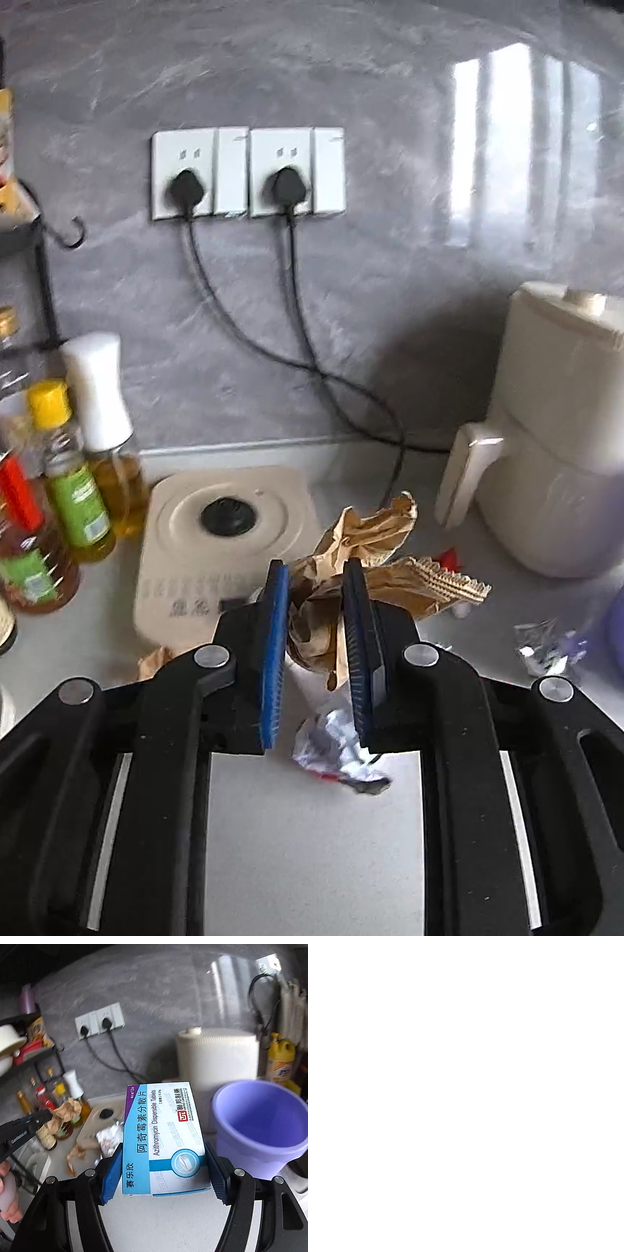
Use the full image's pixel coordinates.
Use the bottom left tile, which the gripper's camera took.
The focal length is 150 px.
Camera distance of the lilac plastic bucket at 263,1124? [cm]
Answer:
27.0 centimeters
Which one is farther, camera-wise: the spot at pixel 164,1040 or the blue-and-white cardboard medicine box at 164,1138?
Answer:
the spot at pixel 164,1040
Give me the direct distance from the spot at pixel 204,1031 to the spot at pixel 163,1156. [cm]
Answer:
36.2 centimeters
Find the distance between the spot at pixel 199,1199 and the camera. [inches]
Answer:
8.9 inches
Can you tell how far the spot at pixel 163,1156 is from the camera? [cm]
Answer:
9.9 centimeters
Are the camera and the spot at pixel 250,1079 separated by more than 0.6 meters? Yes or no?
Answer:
no
